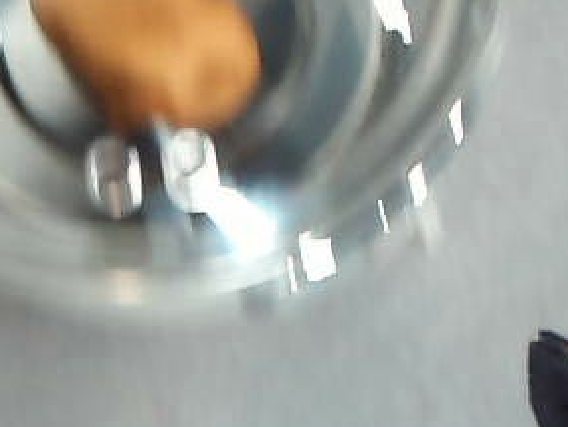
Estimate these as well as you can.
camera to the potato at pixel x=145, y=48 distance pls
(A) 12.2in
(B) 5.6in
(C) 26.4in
(A)
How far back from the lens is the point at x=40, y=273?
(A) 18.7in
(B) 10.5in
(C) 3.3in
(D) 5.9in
(B)
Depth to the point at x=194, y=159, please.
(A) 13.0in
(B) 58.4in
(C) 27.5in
(A)
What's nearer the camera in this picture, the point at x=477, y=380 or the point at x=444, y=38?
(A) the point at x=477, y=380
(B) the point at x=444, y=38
(B)
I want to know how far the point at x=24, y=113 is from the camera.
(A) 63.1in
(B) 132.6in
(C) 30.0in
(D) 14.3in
(D)
